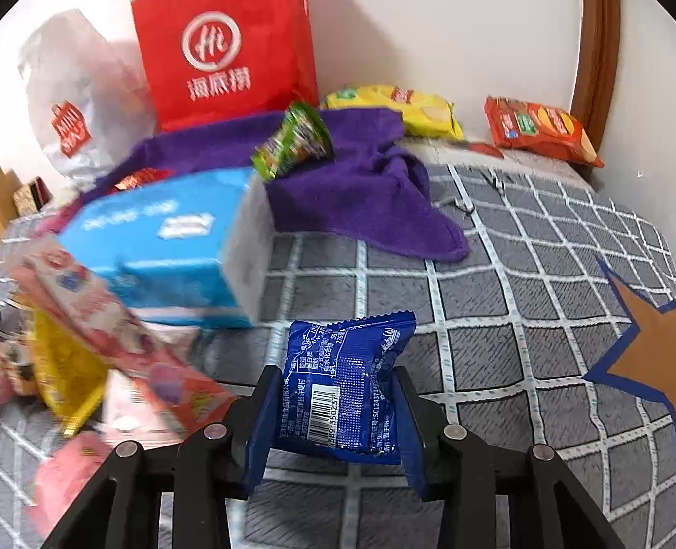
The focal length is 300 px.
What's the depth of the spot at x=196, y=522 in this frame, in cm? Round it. 4 cm
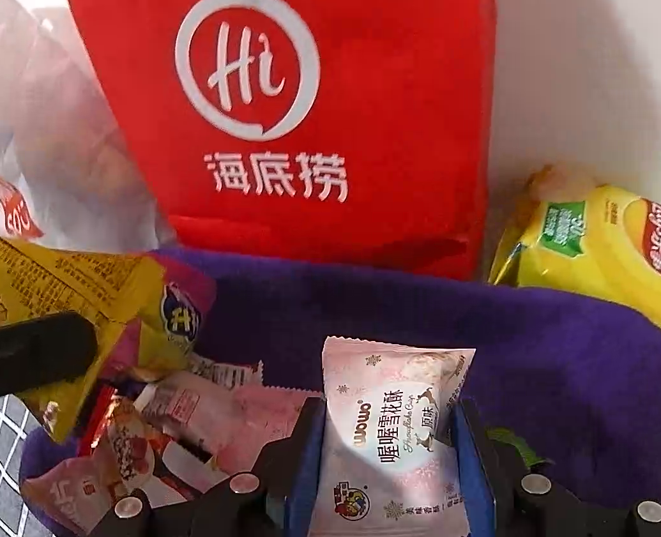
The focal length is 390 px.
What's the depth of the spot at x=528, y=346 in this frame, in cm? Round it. 19 cm
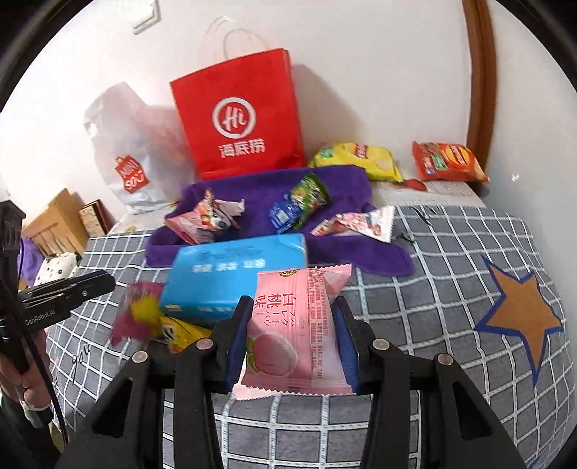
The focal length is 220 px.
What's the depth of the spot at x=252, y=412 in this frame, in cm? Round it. 15 cm
